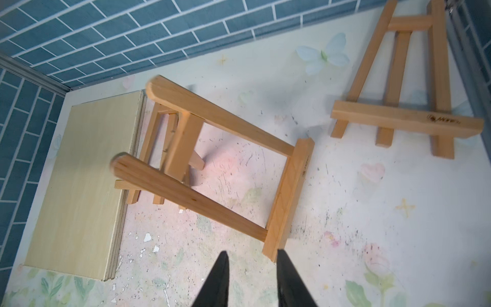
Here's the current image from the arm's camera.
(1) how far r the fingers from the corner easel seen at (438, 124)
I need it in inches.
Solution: Roughly 13.1 in.
